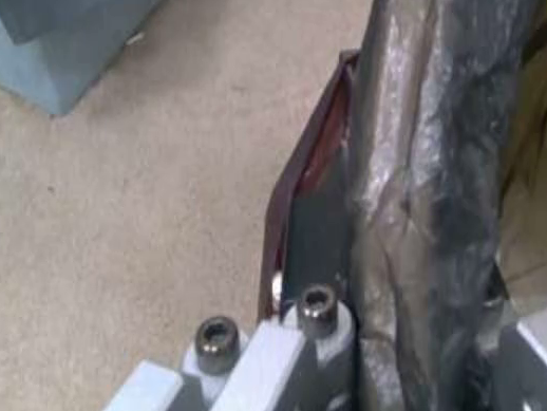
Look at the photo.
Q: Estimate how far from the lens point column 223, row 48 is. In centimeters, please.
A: 62.7 cm, roughly.
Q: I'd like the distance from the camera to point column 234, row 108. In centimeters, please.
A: I'd estimate 58.3 cm.
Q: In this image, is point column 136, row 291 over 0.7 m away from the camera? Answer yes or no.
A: No
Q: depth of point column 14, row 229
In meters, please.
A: It's roughly 0.507 m from the lens.
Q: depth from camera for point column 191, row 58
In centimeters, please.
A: Its depth is about 61.7 cm.
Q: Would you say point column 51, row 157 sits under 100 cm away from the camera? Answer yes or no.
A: Yes
